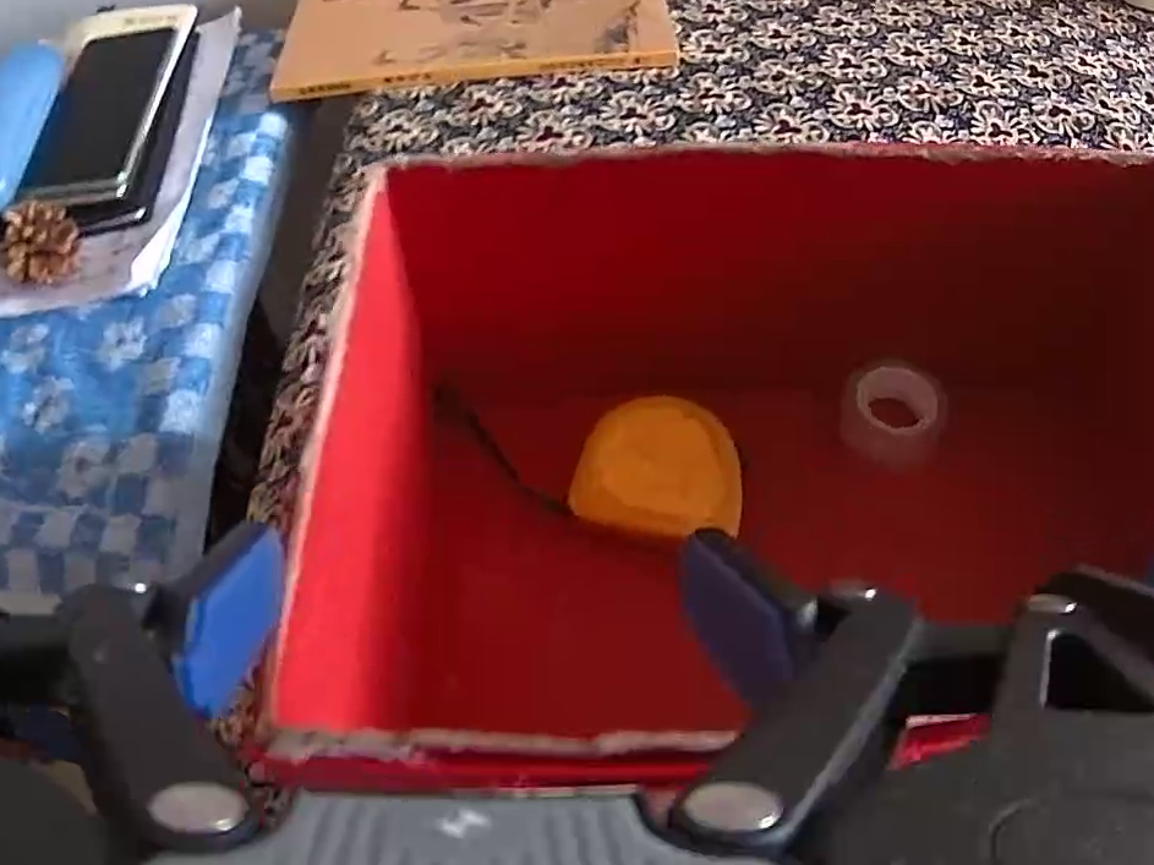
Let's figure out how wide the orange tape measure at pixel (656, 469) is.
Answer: 0.060 m
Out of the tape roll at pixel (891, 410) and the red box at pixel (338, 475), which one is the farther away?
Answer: The tape roll
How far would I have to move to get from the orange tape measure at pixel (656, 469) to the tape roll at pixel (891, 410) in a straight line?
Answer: 0.110 m
